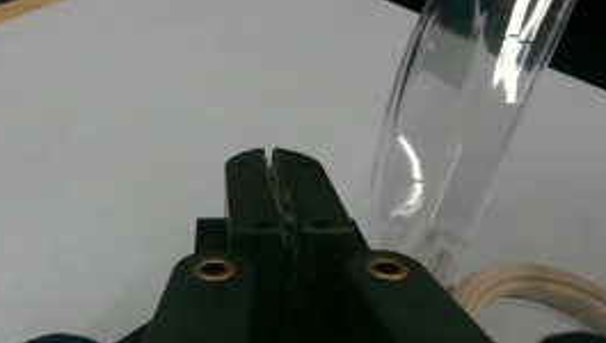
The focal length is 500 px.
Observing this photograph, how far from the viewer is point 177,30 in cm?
40.4

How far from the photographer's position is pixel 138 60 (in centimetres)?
35.8

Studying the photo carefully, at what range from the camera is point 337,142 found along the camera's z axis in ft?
1.136

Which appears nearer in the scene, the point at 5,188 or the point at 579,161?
the point at 5,188

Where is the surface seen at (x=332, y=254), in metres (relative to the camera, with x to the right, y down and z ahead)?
(0.005, 0.014, 0.086)

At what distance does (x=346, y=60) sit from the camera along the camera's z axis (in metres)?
0.431

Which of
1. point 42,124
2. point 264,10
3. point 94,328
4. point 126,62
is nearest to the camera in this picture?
point 94,328

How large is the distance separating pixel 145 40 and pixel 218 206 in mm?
179

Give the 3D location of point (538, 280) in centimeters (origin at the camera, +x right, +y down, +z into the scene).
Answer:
(7.4, 3.5, 16.7)

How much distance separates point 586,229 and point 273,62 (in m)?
0.247

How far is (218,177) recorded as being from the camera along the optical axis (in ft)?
0.961

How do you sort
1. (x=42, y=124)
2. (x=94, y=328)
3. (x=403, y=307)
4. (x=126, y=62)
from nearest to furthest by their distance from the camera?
1. (x=403, y=307)
2. (x=94, y=328)
3. (x=42, y=124)
4. (x=126, y=62)

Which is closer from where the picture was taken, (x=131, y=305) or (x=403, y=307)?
(x=403, y=307)

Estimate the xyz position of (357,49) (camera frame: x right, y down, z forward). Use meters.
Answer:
(0.046, -0.106, 0.452)

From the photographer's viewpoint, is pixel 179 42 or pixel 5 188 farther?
pixel 179 42

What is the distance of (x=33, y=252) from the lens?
0.223 metres

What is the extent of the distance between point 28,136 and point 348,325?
263 millimetres

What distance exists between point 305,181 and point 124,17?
0.355 metres

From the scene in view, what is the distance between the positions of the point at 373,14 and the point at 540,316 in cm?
33.4

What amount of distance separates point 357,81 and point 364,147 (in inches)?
3.31

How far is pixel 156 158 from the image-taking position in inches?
11.44

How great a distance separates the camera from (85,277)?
0.726 feet

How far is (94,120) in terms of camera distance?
301 mm
